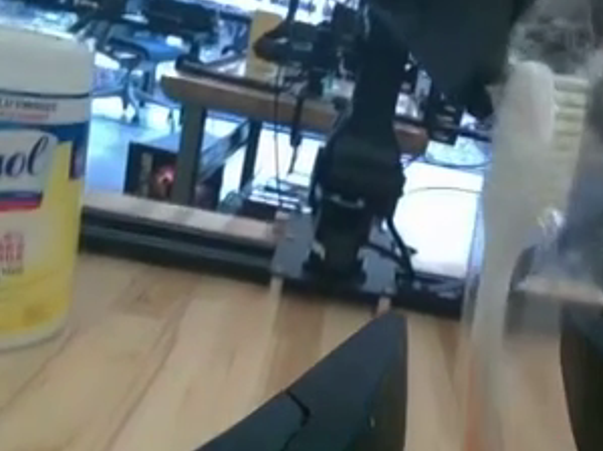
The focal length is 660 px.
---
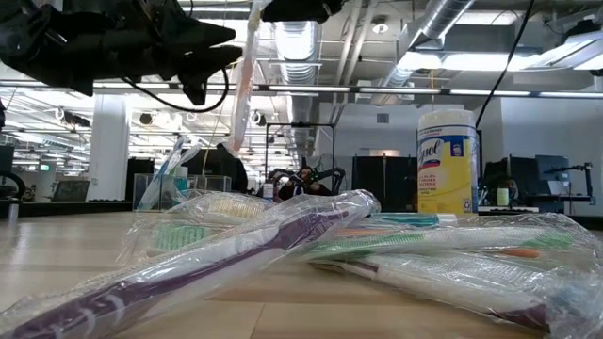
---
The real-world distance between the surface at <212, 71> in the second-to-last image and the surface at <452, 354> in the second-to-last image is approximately 1649 mm.
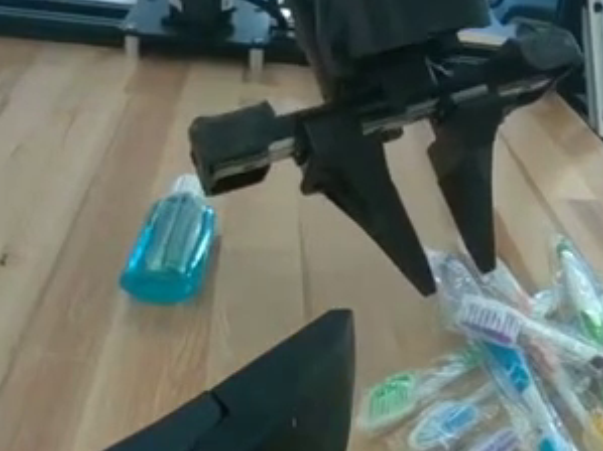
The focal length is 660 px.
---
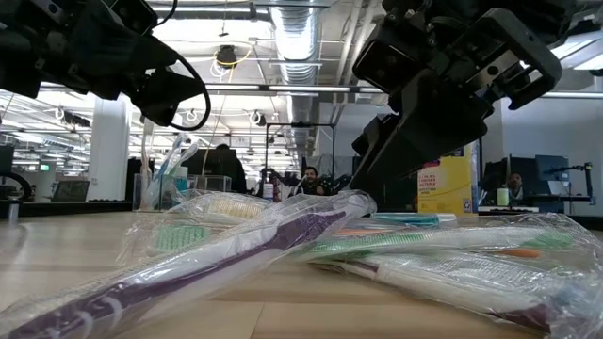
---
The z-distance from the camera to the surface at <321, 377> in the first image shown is 79 mm.
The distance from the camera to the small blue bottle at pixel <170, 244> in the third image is 343 mm.
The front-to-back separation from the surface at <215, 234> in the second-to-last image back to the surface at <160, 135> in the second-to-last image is 97 mm.
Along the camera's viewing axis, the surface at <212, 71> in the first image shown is 2067 mm out.
